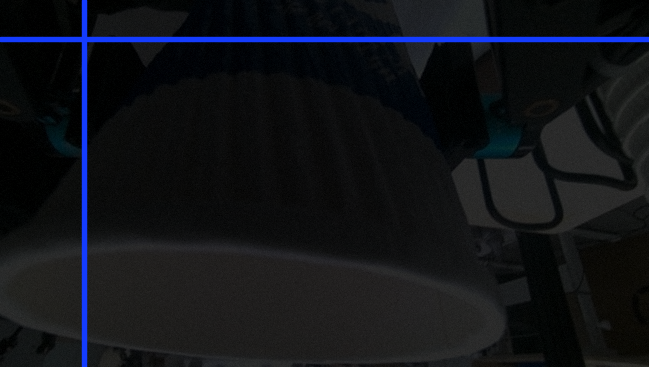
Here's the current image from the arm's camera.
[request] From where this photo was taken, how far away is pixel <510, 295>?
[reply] ~2.22 m
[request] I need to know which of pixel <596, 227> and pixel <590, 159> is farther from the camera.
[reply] pixel <596, 227>
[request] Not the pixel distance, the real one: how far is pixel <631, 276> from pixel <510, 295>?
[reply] ~0.67 m
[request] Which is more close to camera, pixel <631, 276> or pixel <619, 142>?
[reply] pixel <619, 142>
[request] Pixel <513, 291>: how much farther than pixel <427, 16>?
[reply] ~1.95 m
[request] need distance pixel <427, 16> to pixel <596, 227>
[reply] ~2.33 m
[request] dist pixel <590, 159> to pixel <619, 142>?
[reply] ~0.25 m
